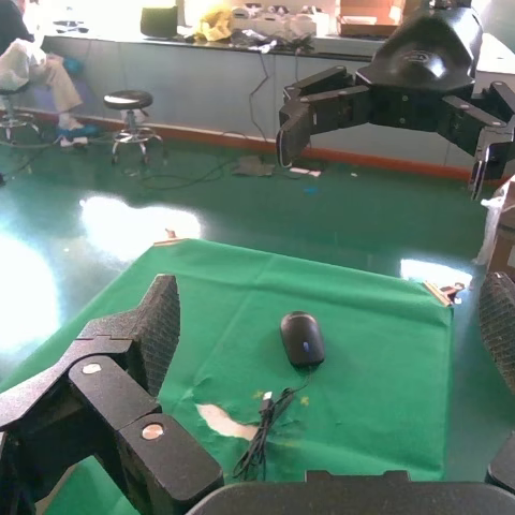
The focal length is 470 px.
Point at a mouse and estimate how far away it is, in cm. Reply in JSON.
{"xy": [303, 339], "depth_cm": 67.1}
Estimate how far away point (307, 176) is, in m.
2.959
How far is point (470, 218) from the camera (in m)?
2.598
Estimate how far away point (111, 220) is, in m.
2.458
